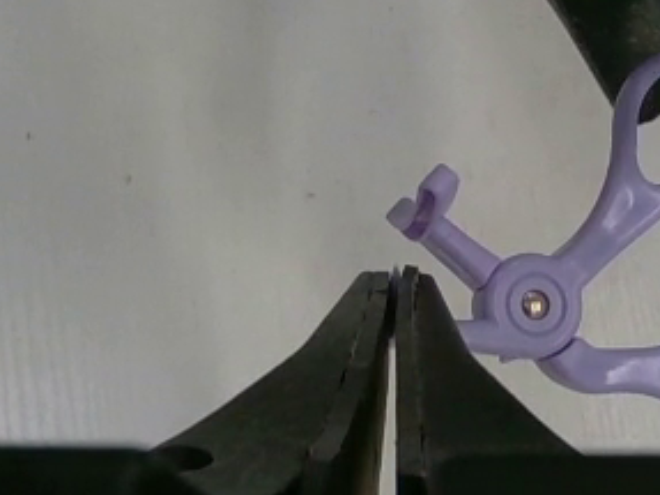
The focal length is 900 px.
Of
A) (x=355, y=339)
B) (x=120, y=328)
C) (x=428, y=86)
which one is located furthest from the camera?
(x=428, y=86)

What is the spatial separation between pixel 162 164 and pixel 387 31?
0.336 ft

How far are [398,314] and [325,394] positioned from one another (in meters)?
0.031

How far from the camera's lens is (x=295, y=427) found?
86mm

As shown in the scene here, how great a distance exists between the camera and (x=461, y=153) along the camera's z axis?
35.0 cm

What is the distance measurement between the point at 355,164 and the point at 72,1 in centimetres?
12.3

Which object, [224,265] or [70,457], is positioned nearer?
[70,457]

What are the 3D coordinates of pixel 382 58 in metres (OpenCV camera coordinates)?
(0.021, -0.075, 0.354)

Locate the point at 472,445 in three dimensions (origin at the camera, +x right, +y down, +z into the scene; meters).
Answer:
(0.013, 0.018, 0.080)

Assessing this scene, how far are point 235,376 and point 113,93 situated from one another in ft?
0.372

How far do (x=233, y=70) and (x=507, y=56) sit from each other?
11.0 cm

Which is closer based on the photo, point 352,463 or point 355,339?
point 352,463

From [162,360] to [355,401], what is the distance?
0.242 metres

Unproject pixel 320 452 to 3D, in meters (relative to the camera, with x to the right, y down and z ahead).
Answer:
(-0.001, 0.018, 0.080)

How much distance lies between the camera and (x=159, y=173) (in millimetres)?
338

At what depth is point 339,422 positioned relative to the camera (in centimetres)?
8.7

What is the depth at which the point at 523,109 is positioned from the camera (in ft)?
1.169

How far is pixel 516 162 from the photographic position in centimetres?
35.2

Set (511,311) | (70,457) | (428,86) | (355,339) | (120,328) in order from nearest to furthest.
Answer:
1. (70,457)
2. (355,339)
3. (511,311)
4. (120,328)
5. (428,86)

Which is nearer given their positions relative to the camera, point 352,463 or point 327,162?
point 352,463

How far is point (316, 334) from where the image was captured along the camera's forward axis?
4.58 inches

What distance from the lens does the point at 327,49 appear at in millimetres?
353

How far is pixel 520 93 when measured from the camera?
1.173ft
